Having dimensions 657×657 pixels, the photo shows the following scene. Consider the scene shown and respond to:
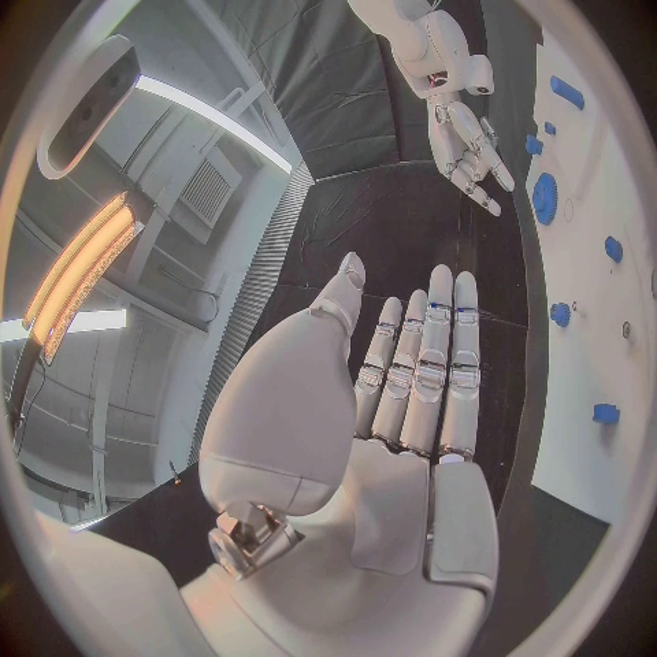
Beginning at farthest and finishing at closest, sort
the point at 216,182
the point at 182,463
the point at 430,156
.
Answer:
the point at 216,182 > the point at 182,463 > the point at 430,156

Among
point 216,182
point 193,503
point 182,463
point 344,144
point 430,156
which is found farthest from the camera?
point 216,182

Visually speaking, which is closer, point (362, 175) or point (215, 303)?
point (362, 175)

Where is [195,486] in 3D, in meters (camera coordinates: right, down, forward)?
(-0.618, 0.572, 0.595)

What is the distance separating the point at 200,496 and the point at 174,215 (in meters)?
2.115

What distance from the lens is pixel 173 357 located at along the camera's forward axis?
5.698 feet

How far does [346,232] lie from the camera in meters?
1.067

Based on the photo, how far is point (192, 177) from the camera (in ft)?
4.781

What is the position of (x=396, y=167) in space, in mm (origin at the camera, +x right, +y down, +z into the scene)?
(436, -871, 1030)

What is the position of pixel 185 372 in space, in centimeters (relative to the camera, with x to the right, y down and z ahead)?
(-159.9, 38.3, 165.6)

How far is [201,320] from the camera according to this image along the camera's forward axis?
180.8 cm

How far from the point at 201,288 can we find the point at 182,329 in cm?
44.6

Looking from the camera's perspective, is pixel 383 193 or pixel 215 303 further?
pixel 215 303

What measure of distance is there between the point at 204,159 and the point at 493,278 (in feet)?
8.803

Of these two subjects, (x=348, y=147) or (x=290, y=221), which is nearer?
(x=348, y=147)

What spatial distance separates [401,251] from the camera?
0.838 m

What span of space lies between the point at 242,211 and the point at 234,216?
113 millimetres

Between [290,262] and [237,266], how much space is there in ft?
3.181

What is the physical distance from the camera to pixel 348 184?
3.957 ft

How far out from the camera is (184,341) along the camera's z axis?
1.761 meters

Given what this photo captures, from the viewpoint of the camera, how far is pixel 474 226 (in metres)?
0.663

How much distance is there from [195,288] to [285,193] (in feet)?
4.520

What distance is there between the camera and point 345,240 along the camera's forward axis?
1053 mm
